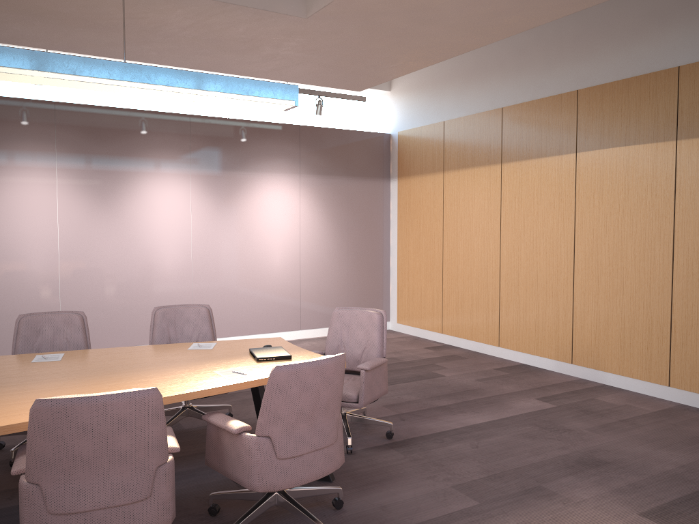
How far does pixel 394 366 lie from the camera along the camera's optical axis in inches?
274

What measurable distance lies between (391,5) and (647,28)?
3.00 meters

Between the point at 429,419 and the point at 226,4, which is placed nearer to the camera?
the point at 226,4

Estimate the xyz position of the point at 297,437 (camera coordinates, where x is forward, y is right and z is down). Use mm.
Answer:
(2971, -253, 863)

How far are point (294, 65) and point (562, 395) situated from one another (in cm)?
400

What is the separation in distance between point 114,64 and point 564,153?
15.7ft

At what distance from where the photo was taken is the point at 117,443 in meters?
2.41

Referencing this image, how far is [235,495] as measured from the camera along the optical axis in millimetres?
3307

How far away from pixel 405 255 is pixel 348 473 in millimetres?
5387

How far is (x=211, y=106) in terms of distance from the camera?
819 centimetres

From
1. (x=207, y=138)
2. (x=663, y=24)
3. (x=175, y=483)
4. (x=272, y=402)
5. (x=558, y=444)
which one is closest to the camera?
(x=272, y=402)

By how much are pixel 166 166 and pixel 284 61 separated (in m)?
2.80

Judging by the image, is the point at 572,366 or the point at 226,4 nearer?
the point at 226,4

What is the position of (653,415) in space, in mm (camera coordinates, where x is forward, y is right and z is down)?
(5161, 2593, 1307)

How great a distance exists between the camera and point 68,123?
7.01 m

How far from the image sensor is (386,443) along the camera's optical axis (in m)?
4.49

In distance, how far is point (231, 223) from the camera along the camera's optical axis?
8.08 meters

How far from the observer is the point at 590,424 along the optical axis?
493 cm

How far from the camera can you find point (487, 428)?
15.8 ft

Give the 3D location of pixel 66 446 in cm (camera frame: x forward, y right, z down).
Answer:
(234, -109, 71)

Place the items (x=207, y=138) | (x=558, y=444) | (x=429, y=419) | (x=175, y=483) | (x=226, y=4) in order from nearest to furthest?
(x=175, y=483) < (x=226, y=4) < (x=558, y=444) < (x=429, y=419) < (x=207, y=138)

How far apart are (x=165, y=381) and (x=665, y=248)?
458 centimetres

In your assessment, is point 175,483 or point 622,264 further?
point 622,264
